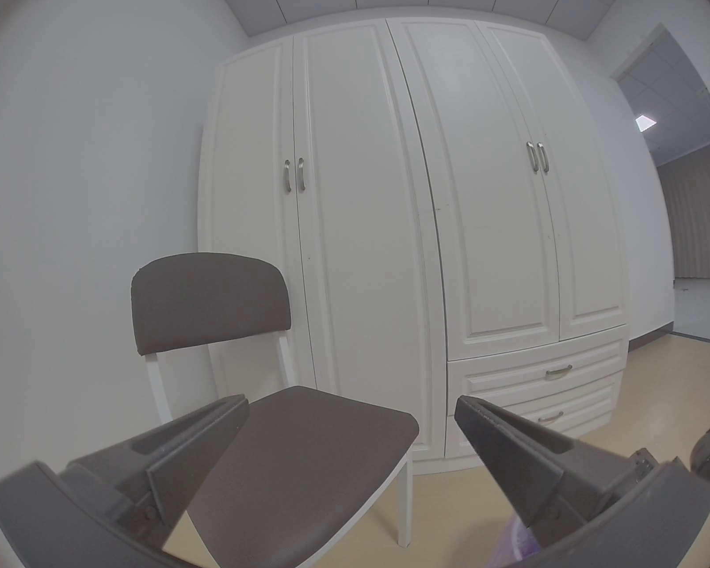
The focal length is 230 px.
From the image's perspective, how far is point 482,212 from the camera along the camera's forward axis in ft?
2.00

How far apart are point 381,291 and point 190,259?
0.49 m

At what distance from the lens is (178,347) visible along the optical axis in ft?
1.27

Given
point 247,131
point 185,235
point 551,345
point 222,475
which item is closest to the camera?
point 222,475

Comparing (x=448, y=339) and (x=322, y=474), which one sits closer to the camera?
(x=322, y=474)

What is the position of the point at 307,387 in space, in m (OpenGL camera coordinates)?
(-0.126, -0.273, -0.565)

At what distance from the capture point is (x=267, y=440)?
343mm

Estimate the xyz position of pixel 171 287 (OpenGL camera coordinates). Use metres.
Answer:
(-0.373, -0.007, -0.389)

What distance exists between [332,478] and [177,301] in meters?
0.43

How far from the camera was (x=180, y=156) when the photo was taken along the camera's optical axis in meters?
0.82

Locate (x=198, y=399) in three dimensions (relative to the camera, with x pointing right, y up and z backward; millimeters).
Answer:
(-694, -513, -826)

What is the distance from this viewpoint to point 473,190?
2.006ft

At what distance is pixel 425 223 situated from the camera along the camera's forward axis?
630mm

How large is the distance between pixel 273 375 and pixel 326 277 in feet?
1.21

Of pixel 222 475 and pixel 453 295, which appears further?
pixel 453 295

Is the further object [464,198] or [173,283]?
[464,198]

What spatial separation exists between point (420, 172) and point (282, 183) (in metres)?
0.42

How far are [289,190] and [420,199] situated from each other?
39.8 centimetres

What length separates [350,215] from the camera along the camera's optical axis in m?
0.65

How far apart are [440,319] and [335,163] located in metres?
0.56

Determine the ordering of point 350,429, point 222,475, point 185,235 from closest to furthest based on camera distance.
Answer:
point 222,475
point 350,429
point 185,235

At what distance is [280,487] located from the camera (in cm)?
23.3

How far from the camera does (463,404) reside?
0.280 feet
